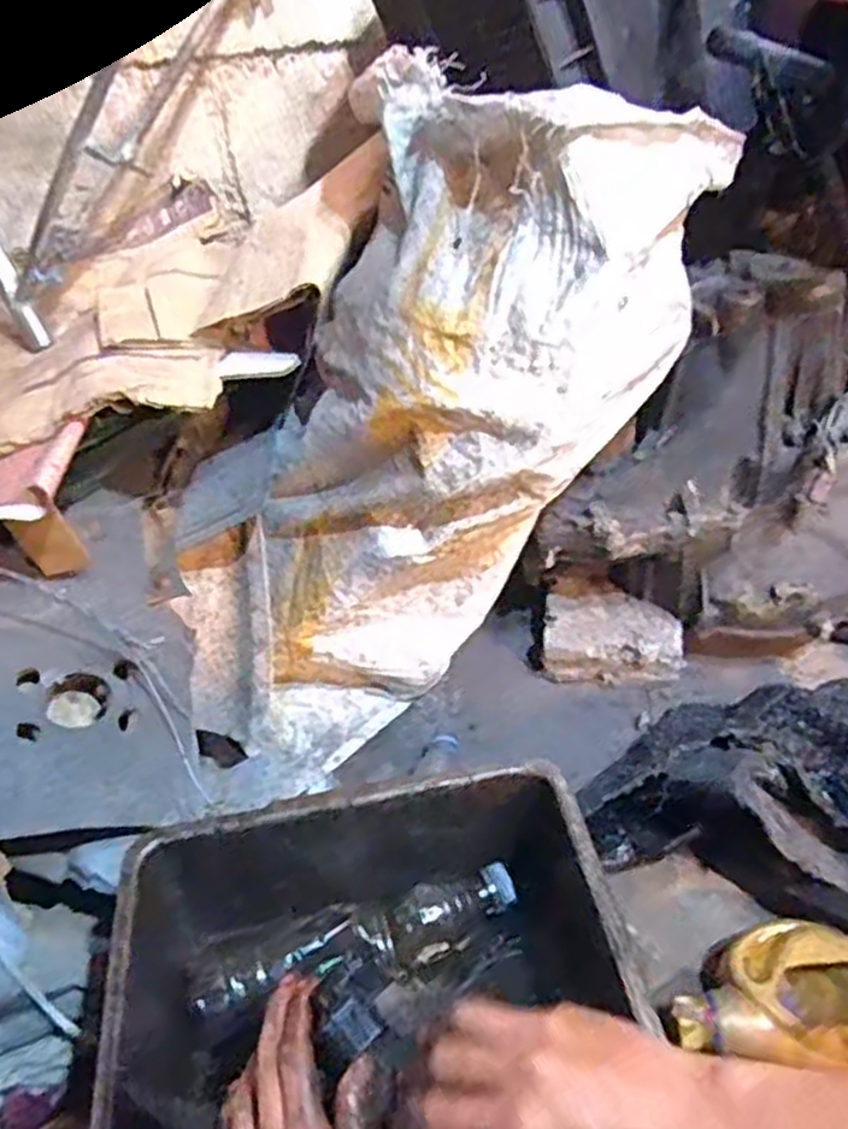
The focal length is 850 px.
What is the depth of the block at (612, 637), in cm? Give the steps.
Edges: (542, 639), (683, 636)
Actual size ~ 17.4 cm
Size in the image = sqrt((683 - 542)**2 + (639 - 636)**2) = 141 px
Depth = focal length * actual size / size in the image = 850 * 17.4 / 141 = 104.9 cm
